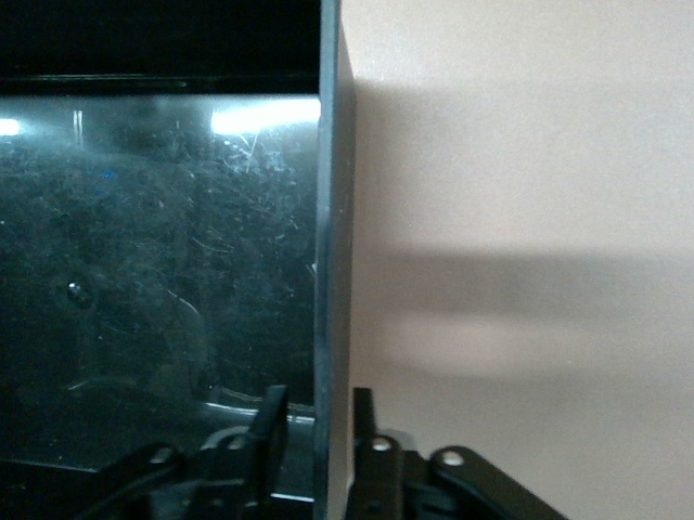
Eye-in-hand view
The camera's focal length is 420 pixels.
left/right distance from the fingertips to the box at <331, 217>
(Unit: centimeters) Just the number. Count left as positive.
-0.6

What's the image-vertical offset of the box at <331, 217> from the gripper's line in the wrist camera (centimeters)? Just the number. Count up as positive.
7.7

